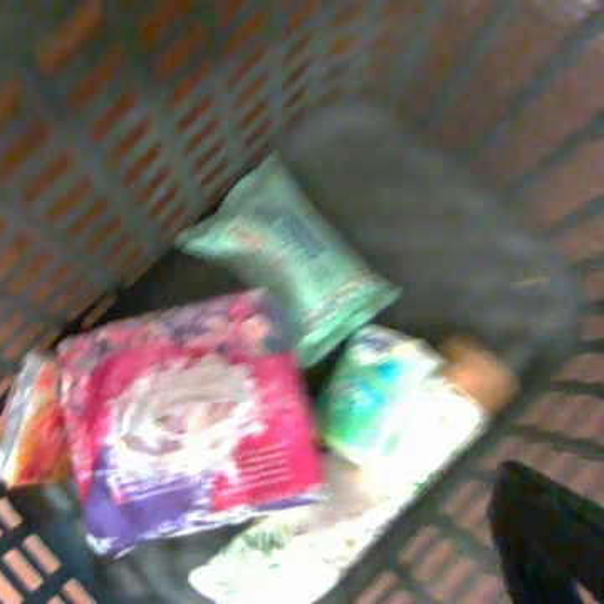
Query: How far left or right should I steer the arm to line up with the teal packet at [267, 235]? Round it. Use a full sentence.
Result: The lateral move that lines the hand up with the teal packet at [267, 235] is 2 centimeters right.
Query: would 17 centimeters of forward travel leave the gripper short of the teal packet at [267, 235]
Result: yes
